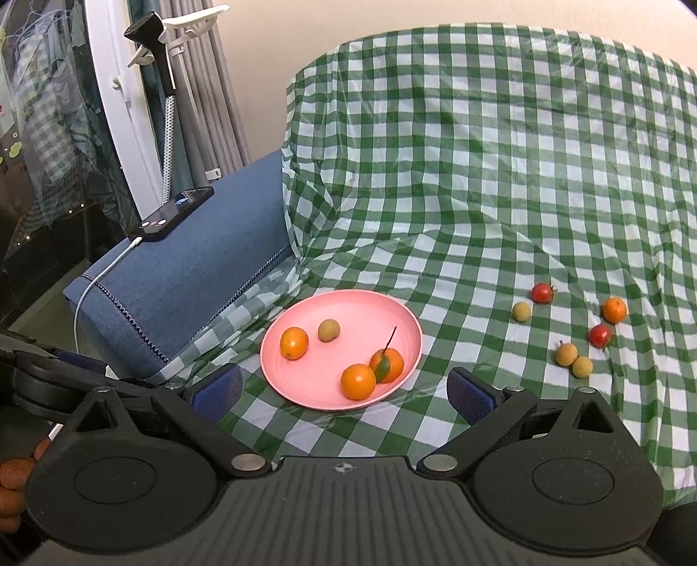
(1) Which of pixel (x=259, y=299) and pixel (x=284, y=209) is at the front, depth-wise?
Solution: Pixel (x=259, y=299)
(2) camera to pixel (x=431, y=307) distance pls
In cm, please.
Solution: About 45.2 cm
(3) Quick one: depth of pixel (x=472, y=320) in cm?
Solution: About 41.5 cm
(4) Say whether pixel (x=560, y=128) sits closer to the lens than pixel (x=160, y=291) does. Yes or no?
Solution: No
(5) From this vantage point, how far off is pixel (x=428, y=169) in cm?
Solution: About 61.2 cm
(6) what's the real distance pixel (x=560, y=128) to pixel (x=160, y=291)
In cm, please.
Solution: About 75.3 cm
